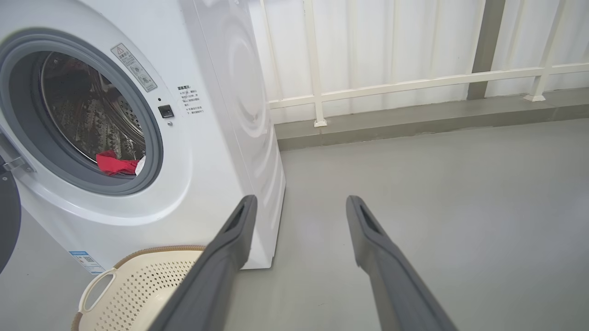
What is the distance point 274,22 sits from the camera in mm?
1027

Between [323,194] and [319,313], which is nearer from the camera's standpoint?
[319,313]

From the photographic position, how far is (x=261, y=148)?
616mm

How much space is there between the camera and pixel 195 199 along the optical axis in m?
0.471

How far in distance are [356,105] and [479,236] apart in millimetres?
874

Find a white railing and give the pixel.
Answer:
[413,82]

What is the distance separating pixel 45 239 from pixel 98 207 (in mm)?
721

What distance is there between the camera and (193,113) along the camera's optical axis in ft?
1.232

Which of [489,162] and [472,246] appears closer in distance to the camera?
[472,246]

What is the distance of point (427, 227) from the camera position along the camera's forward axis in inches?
24.71

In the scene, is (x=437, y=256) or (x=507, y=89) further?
(x=507, y=89)

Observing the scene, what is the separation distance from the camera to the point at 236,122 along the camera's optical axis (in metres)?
0.456

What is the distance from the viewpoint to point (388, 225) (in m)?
0.659

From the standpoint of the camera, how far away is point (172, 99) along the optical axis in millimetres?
382

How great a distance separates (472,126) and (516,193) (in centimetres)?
49.2

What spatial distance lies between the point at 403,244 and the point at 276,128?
33.53 inches

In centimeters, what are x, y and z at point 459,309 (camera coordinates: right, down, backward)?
(34.2, 29.6, -44.2)

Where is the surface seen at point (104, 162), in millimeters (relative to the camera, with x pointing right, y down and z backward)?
(-447, -4, -531)
